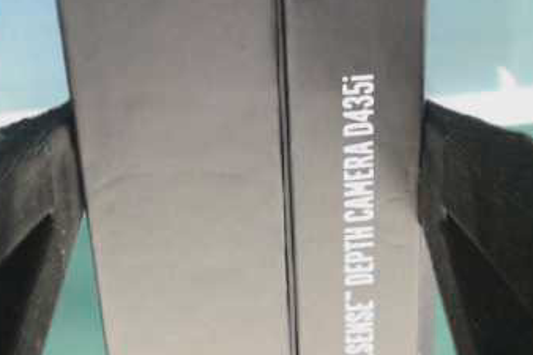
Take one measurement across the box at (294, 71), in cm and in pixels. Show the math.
Physical size ~ 5.1 cm
Edges: (68, 71), (423, 71)
Size in pixels = 423 - 68 = 355 px
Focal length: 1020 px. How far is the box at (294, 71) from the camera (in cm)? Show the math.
Distance = focal length * physical size / size in pixels = 1020 * 5.1 / 355 = 14.7 cm
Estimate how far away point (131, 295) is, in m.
0.161
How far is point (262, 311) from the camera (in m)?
0.164
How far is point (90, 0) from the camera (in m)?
0.141
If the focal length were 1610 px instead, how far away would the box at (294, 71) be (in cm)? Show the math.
Distance = focal length * physical size / size in pixels = 1610 * 5.1 / 355 = 23.1 cm
